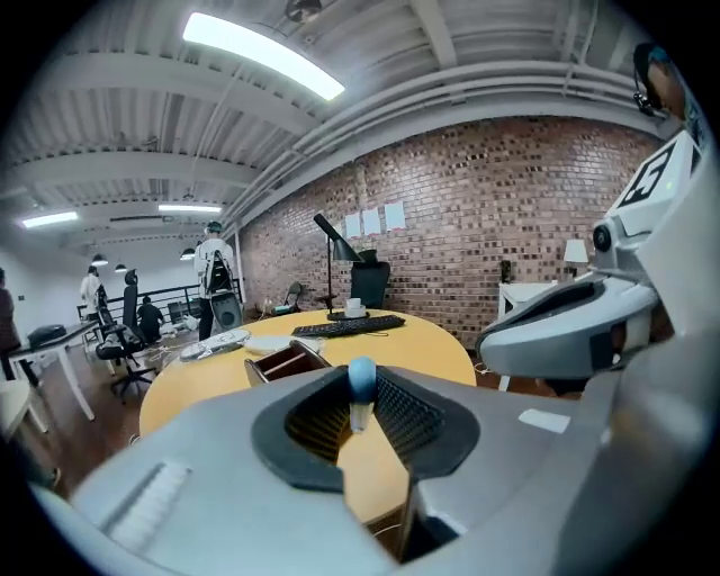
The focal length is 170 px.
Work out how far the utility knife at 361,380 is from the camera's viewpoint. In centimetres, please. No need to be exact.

10 cm.

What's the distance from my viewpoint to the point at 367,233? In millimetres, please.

2011 mm.

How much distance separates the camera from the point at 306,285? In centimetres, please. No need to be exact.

280 cm.

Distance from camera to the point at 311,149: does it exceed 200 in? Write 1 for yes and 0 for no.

0

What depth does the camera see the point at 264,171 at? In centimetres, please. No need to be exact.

221 cm.

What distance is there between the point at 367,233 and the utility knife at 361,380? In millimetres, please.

2039 mm.

